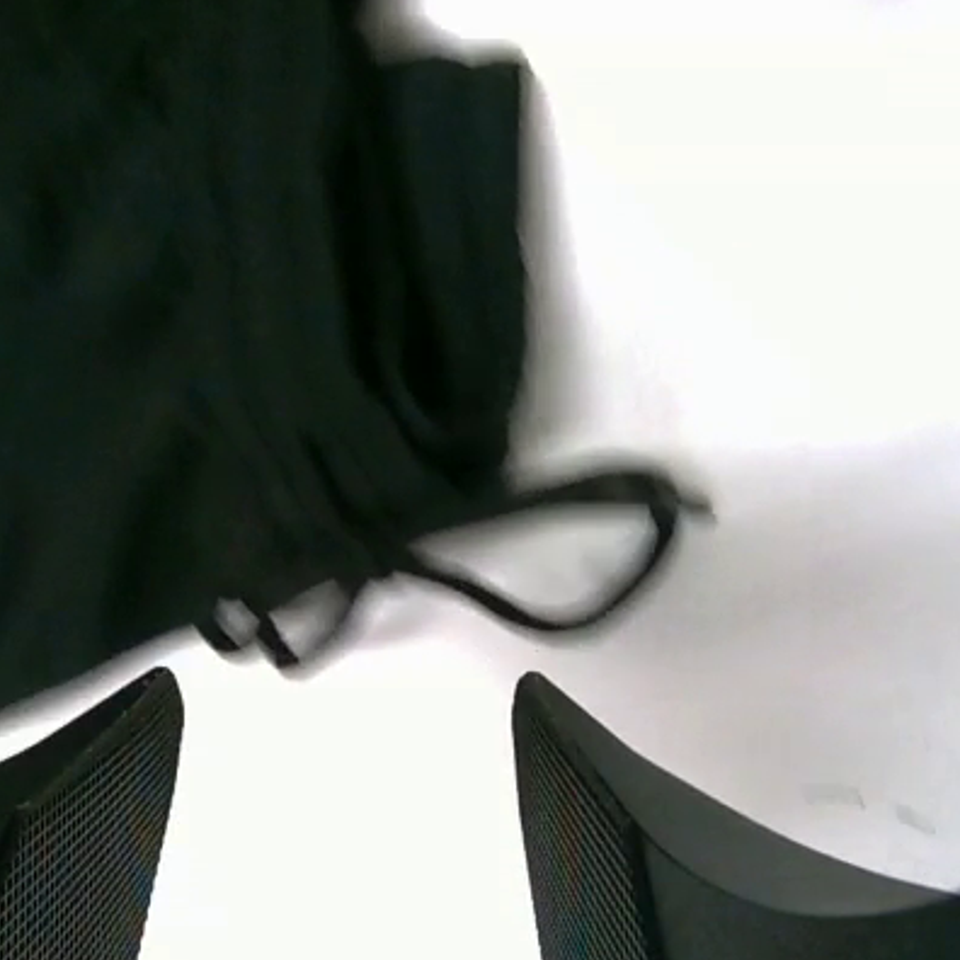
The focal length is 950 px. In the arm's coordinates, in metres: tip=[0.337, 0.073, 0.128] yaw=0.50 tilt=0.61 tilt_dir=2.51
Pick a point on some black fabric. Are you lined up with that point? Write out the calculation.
Black fabric: at (52, 323)
Going straight down, the gripper lands at: (473, 527)
Offset right in the picture ≈ -0.122 m
Offset up in the picture ≈ 0.046 m
Picture right, in the arm's axes = (cos(yaw), sin(yaw)) = (cos(0.50), sin(0.50)) = (0.878, 0.479)
Picture up, in the arm's axes = (-sin(yaw), cos(yaw)) = (-0.479, 0.878)
Move = offset right × picture right + offset up × picture up = -0.122 × (0.878, 0.479) + 0.046 × (-0.479, 0.878) = (-0.129, -0.018) m
Target = tip + move = (0.337, 0.073) + (-0.129, -0.018) = (0.208, 0.055) m
Length of the move = √((-0.129)² + (-0.018)²) = 0.130 m
Lined up (within 0.02 m)? 0.130 ≥ 0.02, so no
